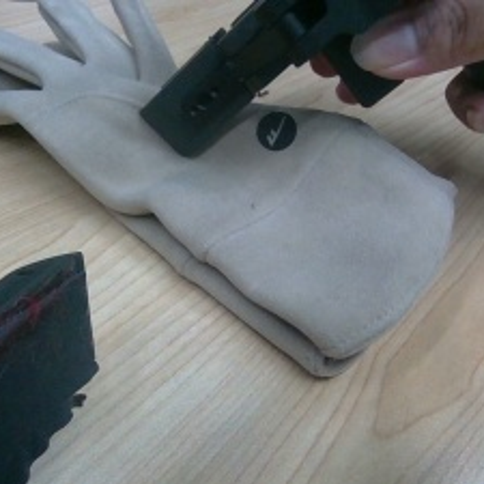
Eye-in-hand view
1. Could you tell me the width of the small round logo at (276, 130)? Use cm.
About 1.4 centimetres.
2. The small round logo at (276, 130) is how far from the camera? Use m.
I'd say 0.170 metres.
